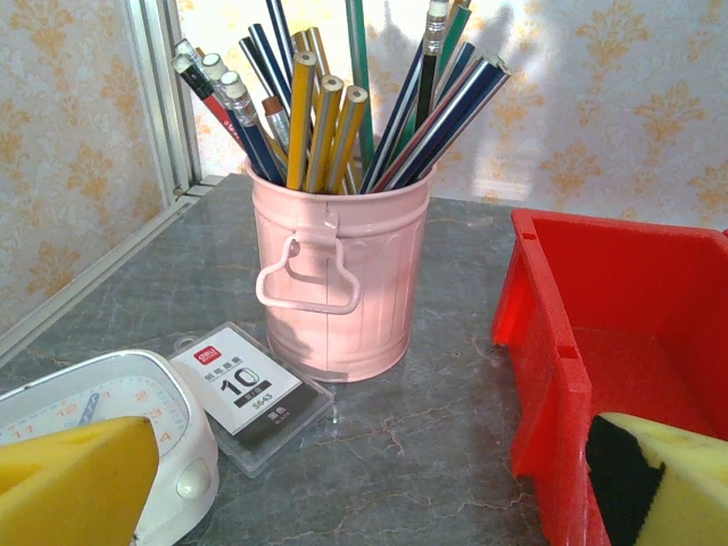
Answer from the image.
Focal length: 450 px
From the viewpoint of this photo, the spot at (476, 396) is 24.9 centimetres away.
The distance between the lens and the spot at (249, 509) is 19.2 centimetres.
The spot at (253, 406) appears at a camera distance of 22.4 centimetres.
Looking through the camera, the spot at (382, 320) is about 23.7 centimetres away.
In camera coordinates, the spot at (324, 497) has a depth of 19.7 centimetres.
